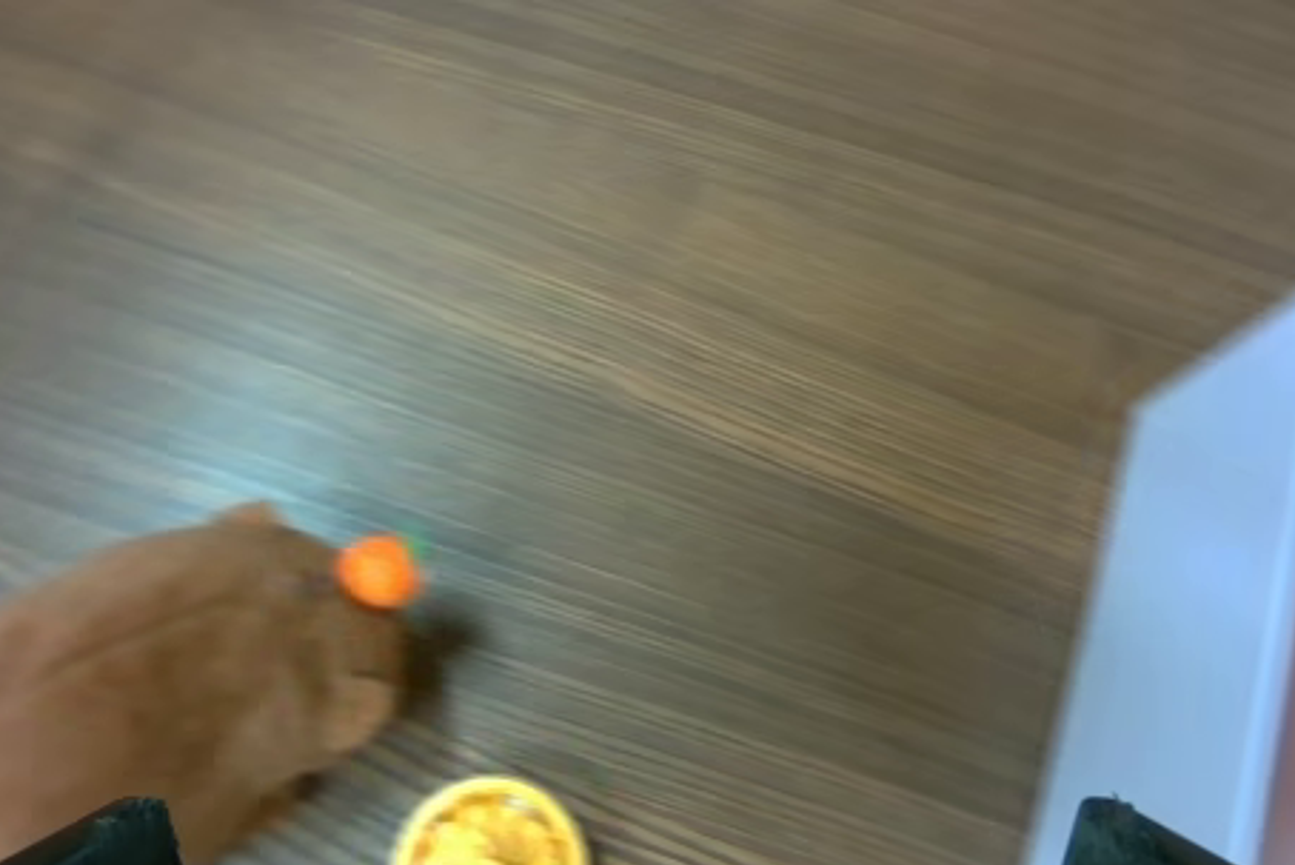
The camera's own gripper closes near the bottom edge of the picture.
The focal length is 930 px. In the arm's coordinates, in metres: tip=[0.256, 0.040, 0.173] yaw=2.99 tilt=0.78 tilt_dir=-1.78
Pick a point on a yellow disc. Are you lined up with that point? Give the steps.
Yellow disc: at (489, 860)
Going straight down, the gripper lands at: (582, 833)
Offset right in the picture ≈ -0.025 m
Offset up in the picture ≈ -0.007 m
Picture right, in the arm's axes = (cos(yaw), sin(yaw)) = (cos(2.99), sin(2.99)) = (-0.989, 0.151)
Picture up, in the arm's axes = (-sin(yaw), cos(yaw)) = (-0.151, -0.989)
Move = offset right · picture right + offset up · picture up = -0.025 · (-0.989, 0.151) + (-0.007) · (-0.151, -0.989) = (0.026, 0.003) m
Goal = tip + move = (0.256, 0.040) + (0.026, 0.003) = (0.282, 0.043) m
Length of the move = √(0.026² + 0.003²) = 0.026 m
Lined up (within 0.02 m)? 0.026 ≥ 0.02, so no
